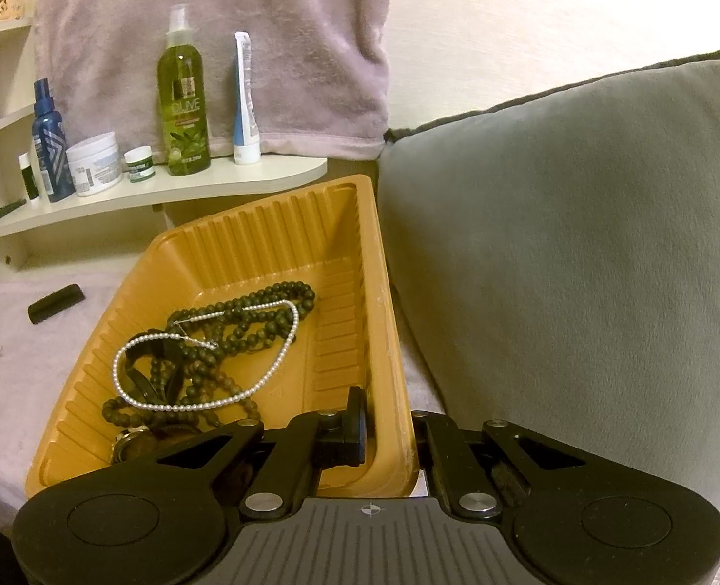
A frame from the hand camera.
**Is distance camera to point (236, 158) smaller than 68 centimeters? Return a boolean.**
True

**Work out which of point (585, 365) and point (495, 343) is closer to the camera.**
Point (585, 365)

**Point (529, 458) nearer to the lens than point (81, 390)? Return a boolean.**
True

**Can you estimate how far point (572, 51) is from point (236, 158)?**
About 42.9 centimeters

**Depth estimate for point (268, 184), please.**
About 31.5 centimeters

**camera to point (572, 51) distance pls**
About 33.9 centimeters

